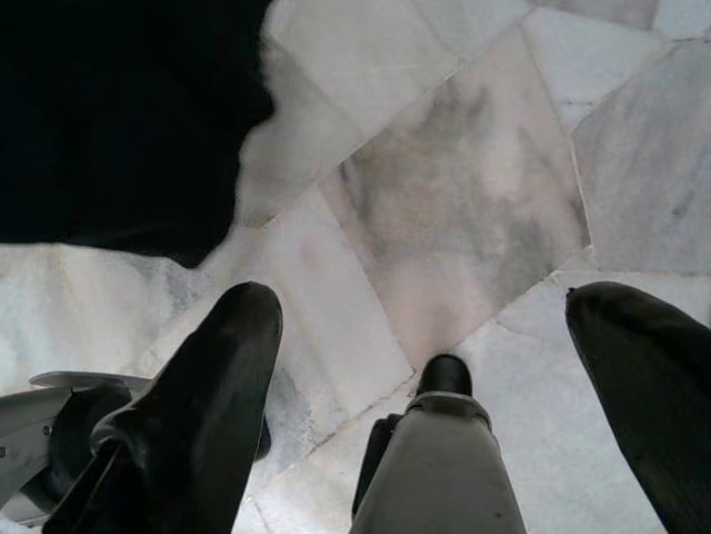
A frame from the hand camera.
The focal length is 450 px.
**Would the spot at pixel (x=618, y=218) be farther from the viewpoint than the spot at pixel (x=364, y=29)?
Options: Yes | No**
No

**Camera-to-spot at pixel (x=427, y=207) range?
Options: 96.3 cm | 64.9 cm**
64.9 cm

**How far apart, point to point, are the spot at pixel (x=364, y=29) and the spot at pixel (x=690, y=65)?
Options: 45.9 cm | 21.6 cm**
45.9 cm

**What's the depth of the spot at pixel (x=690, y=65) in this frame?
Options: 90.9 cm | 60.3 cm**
60.3 cm

